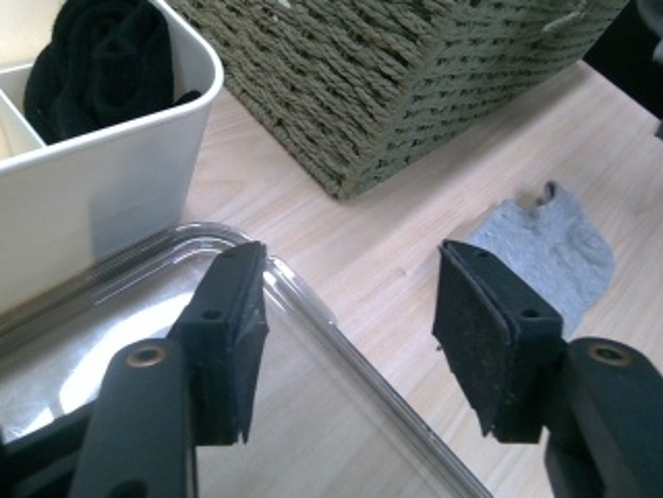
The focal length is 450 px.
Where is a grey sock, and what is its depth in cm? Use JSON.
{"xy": [545, 241], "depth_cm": 27.2}
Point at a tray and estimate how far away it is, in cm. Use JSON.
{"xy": [342, 443], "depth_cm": 17.6}
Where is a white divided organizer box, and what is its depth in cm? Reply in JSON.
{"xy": [3, 210], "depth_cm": 12.0}
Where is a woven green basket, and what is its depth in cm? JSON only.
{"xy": [365, 77], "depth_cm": 19.7}
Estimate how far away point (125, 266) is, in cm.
18.5
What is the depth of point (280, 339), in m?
0.191
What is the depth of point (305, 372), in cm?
18.6
